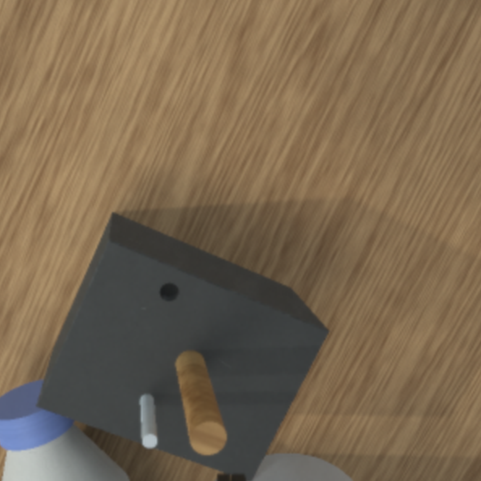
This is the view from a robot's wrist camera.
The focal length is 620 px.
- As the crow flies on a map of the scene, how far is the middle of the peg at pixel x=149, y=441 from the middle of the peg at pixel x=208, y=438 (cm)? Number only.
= 2
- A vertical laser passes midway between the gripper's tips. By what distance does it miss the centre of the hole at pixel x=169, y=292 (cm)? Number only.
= 3
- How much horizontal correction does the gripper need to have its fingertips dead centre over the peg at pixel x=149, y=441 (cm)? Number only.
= 2
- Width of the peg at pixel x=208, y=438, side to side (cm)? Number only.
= 1
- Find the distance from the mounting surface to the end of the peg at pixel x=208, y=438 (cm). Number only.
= 5
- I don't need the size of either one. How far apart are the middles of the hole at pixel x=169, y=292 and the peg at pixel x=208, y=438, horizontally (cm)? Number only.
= 3
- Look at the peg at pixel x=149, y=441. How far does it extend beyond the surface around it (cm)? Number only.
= 3
